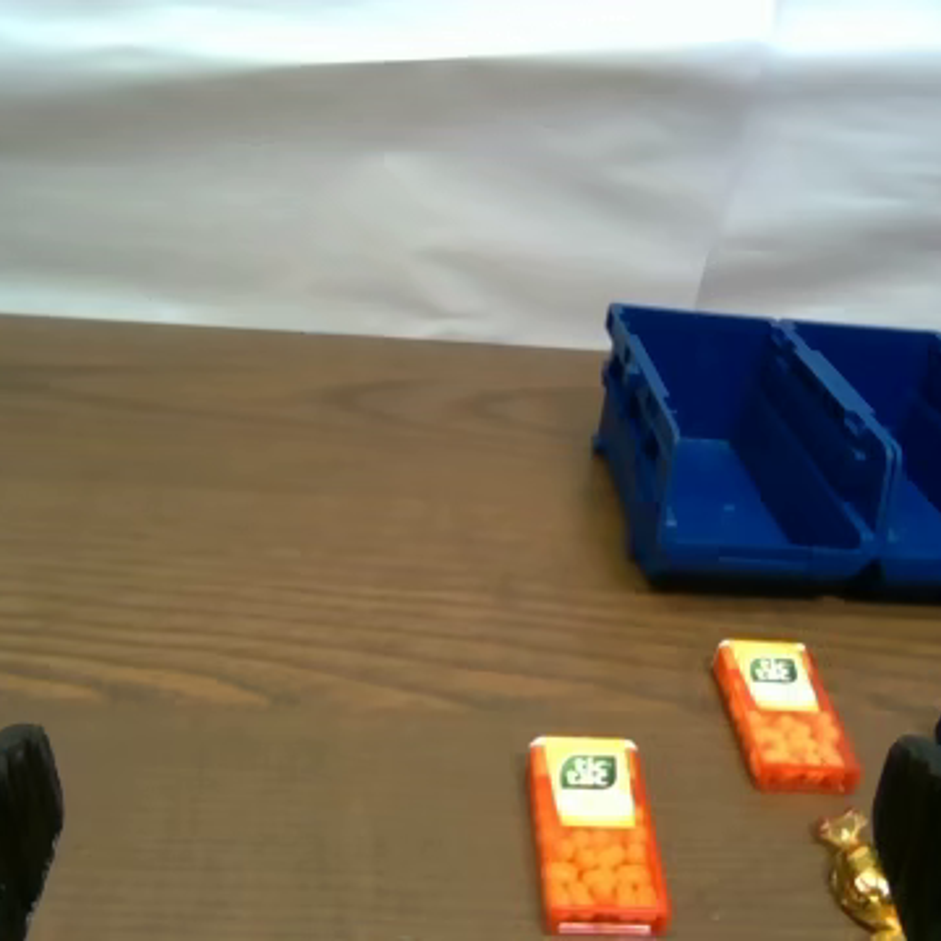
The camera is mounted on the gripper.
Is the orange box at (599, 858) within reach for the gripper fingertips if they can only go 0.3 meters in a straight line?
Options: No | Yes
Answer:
Yes
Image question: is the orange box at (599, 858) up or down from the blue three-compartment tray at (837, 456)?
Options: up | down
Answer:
down
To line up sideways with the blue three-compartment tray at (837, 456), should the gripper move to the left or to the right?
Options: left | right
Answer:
right
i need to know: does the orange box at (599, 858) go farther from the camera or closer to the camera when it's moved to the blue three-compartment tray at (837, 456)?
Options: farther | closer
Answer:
farther
